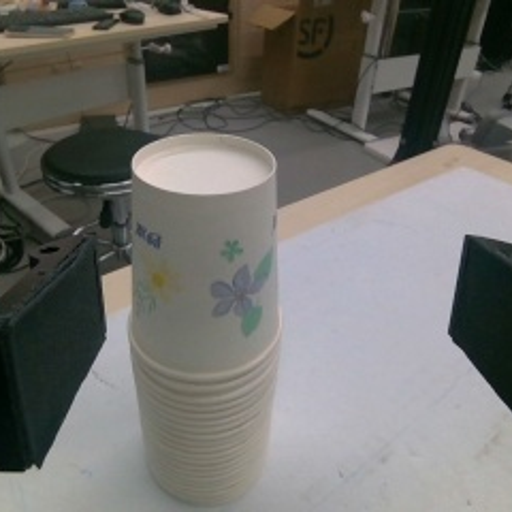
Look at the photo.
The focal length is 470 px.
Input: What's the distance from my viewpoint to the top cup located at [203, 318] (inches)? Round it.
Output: The camera is 7 in from the top cup located at [203, 318].
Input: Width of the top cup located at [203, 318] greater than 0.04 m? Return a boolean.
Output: True
